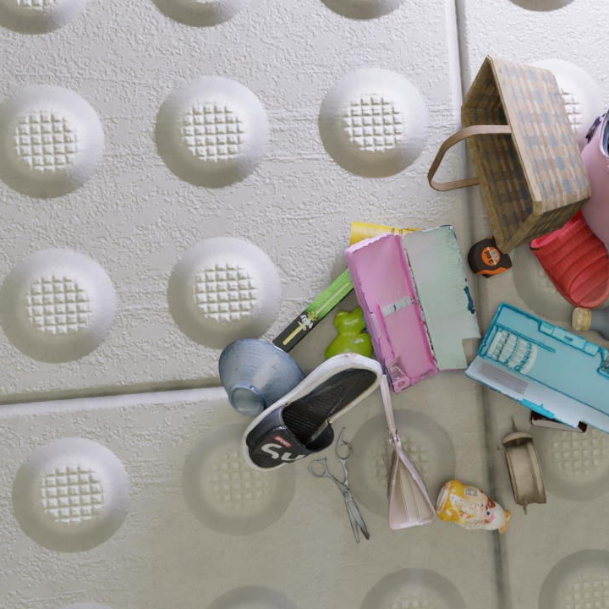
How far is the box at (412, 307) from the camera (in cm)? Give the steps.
Endpoints: (383, 233), (428, 377)
Actual size ≈ 21.6 cm
Size in pixels = √((428 − 383)² + (377 − 233)²) = 151 px
Focal length ≈ 780 px
Depth = focal length × actual size / size in pixels = 780 × 21.6 / 151 = 111.6 cm
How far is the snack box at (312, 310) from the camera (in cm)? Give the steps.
Endpoints: (279, 347), (351, 277)
Actual size ≈ 14.6 cm
Size in pixels = √((351 − 279)² + (347 − 277)²) = 100 px
Depth = focal length × actual size / size in pixels = 780 × 14.6 / 100 = 113.9 cm
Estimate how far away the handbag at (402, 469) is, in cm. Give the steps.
Endpoints: (385, 375), (396, 530)
Actual size ≈ 21.8 cm
Size in pixels = √((396 − 385)² + (530 − 375)²) = 155 px
Depth = focal length × actual size / size in pixels = 780 × 21.8 / 155 = 109.7 cm
